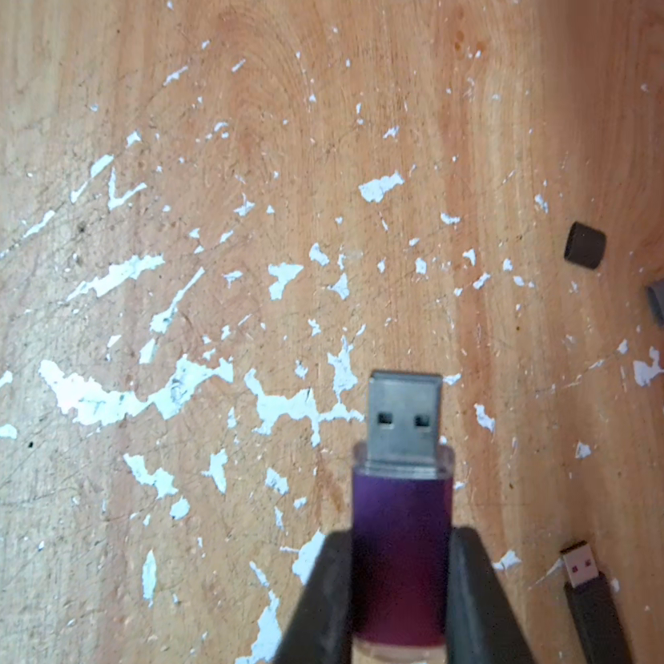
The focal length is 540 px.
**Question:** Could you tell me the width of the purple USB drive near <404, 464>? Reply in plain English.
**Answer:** A gripper closing on the purple USB drive near <404, 464> needs an opening of about 0.7 inches.

